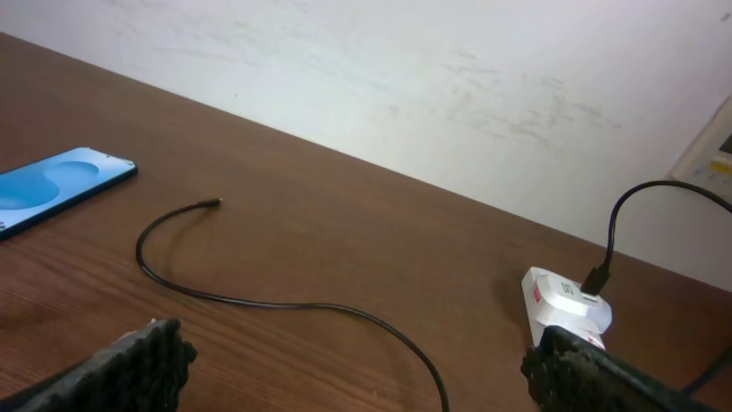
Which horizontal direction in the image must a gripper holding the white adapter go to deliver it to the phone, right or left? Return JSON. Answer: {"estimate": "left"}
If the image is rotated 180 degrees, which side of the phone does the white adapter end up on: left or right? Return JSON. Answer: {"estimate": "left"}
